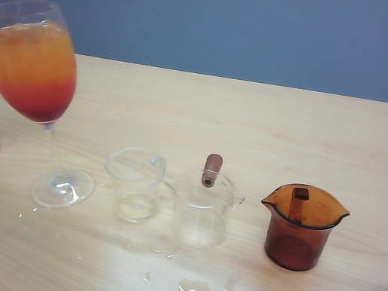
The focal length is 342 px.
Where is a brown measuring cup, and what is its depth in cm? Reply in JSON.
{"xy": [302, 226], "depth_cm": 28.0}
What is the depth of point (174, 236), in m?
0.353
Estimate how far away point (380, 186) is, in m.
0.418
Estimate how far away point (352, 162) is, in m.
0.458
